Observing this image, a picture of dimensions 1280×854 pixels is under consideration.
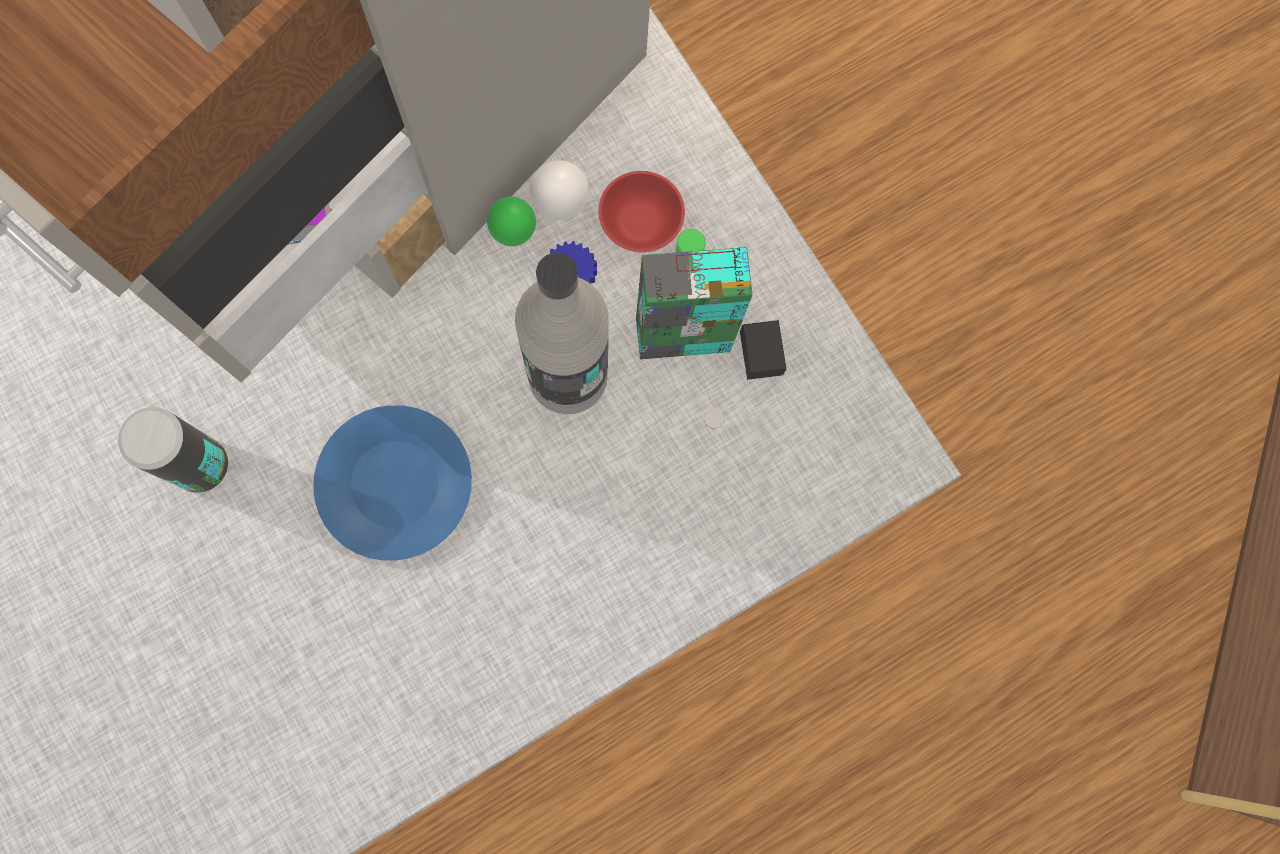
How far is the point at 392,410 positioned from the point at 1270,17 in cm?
186.5

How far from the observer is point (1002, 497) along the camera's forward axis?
6.505 ft

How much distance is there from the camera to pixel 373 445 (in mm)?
1138

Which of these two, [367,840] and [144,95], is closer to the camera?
[144,95]

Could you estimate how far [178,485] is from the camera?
108.5cm

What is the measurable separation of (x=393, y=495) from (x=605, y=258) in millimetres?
307

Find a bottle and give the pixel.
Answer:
(563, 337)

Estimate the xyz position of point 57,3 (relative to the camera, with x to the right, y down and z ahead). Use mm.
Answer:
(-389, -283, 808)

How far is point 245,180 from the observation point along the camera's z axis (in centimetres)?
91.8

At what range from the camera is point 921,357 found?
6.651ft

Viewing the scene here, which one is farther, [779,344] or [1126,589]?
[1126,589]

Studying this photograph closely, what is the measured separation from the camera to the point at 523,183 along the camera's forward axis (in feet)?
3.94

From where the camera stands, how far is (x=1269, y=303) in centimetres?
206.7

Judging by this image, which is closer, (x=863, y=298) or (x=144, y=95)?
(x=144, y=95)

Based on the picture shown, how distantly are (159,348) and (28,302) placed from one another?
13.5 centimetres

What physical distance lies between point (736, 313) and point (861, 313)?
3.413ft

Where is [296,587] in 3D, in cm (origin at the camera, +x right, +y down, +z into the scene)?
(-31.6, 14.8, 111.3)

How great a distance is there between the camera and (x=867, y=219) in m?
2.08
